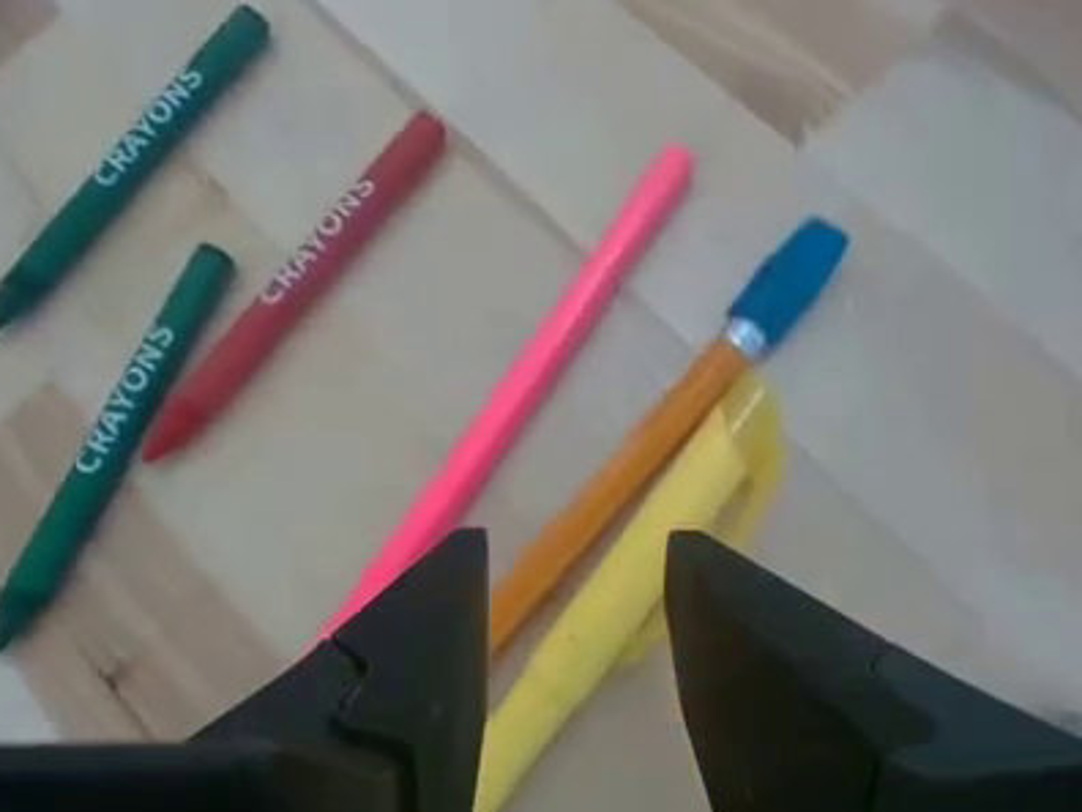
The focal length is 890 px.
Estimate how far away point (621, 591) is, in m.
0.145
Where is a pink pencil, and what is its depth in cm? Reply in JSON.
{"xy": [536, 378], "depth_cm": 16.4}
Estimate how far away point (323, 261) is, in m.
0.175
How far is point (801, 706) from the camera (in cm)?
6.9
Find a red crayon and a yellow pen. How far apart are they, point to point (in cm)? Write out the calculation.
Red crayon: pixel (362, 211), depth ≈ 17.7 cm
Yellow pen: pixel (714, 490), depth ≈ 14.7 cm
Difference in the image plane ≈ 8.2 cm
Depth difference = 17.7 - 14.7 = 3.0 cm
Distance = √(difference in the image plane² + depth difference²) = √(8.2² + 3.0²) = 8.7 cm
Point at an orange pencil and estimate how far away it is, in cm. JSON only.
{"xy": [793, 277], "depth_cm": 15.8}
